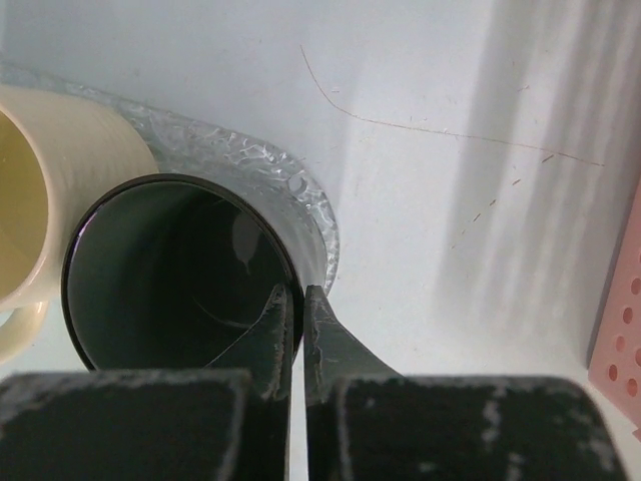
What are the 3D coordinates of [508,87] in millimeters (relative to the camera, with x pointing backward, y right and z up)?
(-220, 95, 77)

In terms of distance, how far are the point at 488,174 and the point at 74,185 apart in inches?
7.56

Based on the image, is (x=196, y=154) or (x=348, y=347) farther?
(x=196, y=154)

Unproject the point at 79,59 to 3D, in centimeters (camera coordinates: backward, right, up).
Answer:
(-22.9, -13.1, 9.8)

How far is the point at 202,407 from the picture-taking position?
0.106ft

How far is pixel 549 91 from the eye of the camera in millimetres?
219

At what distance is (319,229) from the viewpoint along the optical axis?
23.4cm

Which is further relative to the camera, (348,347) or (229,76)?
(229,76)

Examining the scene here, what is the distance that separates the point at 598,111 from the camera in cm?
21.9

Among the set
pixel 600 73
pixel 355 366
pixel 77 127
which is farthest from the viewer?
pixel 600 73

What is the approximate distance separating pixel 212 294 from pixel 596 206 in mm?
202

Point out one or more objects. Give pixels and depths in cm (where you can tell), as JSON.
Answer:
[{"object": "clear patterned disc", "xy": [304, 191]}, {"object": "dark mug", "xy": [171, 272], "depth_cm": 20.3}]

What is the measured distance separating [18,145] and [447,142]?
228 millimetres

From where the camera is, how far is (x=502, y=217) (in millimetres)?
229

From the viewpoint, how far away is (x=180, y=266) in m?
0.208

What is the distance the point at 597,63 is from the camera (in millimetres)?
216

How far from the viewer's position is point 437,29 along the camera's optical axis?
21.8 centimetres

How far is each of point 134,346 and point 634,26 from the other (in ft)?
0.894
